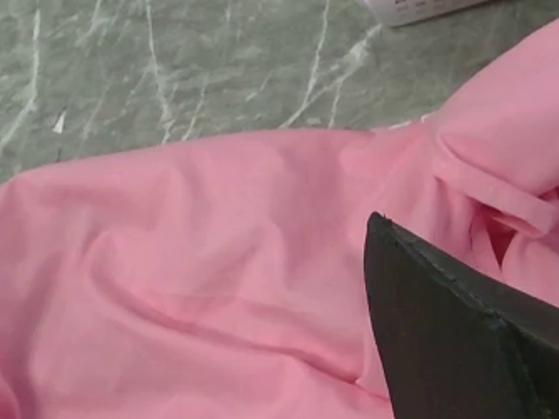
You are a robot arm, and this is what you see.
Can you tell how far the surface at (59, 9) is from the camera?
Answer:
533 mm
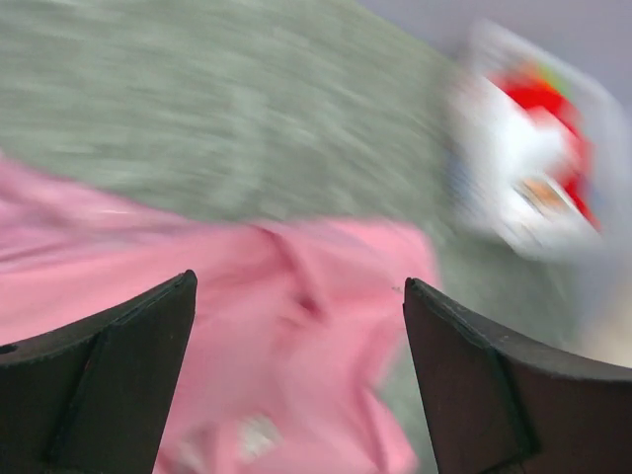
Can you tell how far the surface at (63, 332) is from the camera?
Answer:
89 mm
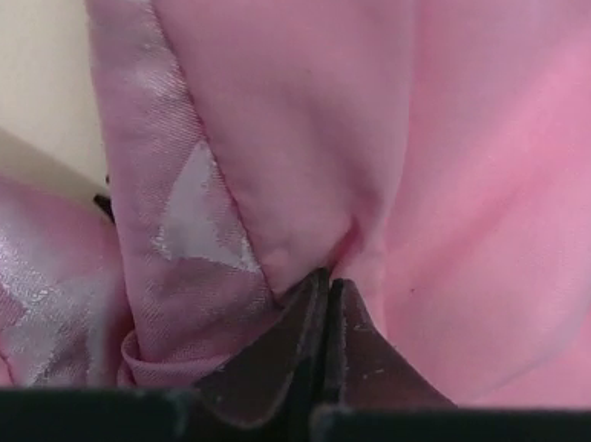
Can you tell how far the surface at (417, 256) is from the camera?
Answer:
184 mm
